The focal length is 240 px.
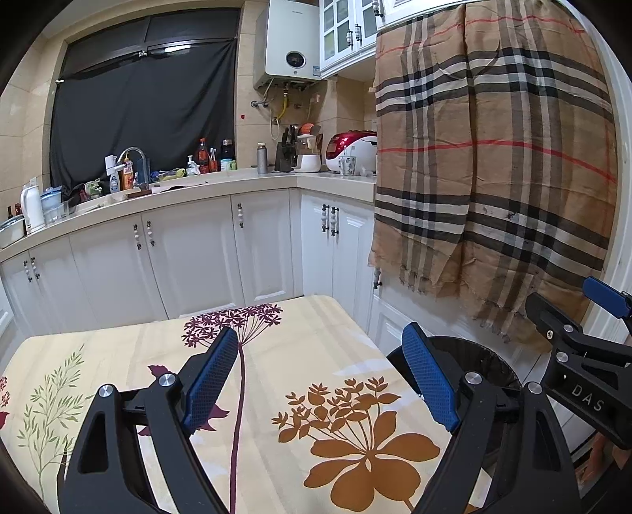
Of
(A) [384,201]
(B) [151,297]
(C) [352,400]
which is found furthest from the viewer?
(B) [151,297]

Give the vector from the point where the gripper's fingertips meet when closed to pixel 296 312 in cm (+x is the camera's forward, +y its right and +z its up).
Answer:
(26.3, -3.8, -4.3)

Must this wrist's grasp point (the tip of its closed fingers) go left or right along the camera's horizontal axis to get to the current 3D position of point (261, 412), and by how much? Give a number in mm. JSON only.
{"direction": "left", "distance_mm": 62}

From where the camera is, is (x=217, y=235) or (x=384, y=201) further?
(x=217, y=235)

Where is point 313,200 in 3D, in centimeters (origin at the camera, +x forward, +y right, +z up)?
(107.8, -2.7, 29.5)

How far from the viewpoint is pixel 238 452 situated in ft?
0.571

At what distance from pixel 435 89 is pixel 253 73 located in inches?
58.44

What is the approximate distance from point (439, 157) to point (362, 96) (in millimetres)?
1246

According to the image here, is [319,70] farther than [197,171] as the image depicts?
No

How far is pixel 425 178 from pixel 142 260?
1.164 metres

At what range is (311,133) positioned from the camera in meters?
1.448

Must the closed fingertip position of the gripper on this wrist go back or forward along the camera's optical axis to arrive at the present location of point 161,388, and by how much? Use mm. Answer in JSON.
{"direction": "back", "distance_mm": 68}

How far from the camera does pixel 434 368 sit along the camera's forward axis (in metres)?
0.080

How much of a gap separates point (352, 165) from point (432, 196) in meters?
0.613

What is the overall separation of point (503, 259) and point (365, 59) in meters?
1.102

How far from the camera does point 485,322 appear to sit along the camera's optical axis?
0.416m

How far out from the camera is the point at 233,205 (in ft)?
3.472

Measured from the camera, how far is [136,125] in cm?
106.8

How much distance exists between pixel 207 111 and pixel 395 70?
1.382 meters

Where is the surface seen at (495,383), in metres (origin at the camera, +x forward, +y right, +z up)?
(0.335, 0.341, -0.227)

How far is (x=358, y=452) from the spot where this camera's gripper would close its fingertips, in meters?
0.155

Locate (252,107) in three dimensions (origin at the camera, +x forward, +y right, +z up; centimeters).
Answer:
(136.3, -46.3, 108.6)

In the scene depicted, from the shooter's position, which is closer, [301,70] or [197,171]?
[301,70]

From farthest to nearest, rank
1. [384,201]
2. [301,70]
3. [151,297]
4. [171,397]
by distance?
[301,70] > [151,297] > [384,201] > [171,397]

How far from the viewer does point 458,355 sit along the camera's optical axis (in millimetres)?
409

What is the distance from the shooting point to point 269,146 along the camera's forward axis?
1.515 metres

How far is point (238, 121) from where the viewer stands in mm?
1377
